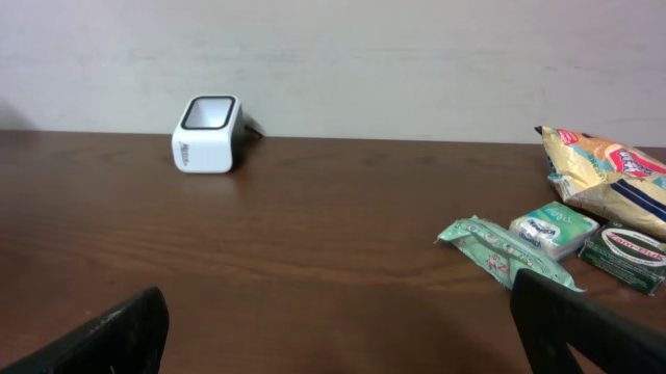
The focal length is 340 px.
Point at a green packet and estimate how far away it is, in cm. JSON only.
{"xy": [497, 250], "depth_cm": 30.1}
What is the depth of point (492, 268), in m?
0.31
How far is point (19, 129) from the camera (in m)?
0.68
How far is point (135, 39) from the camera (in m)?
0.56
